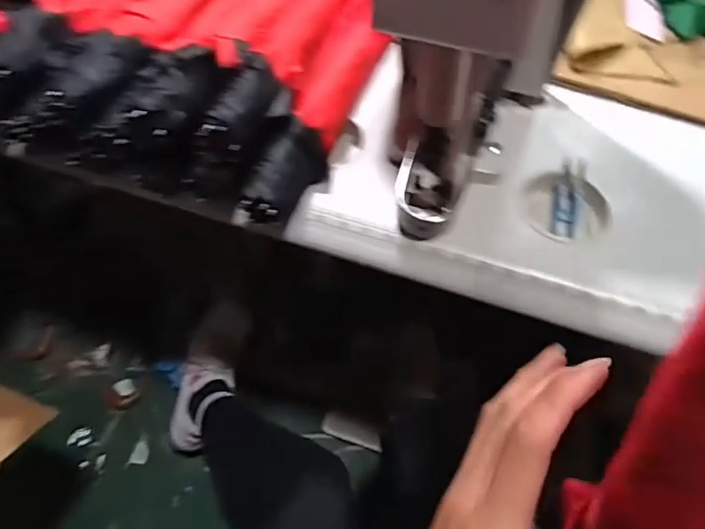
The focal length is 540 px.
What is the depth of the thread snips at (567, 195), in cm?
62.5
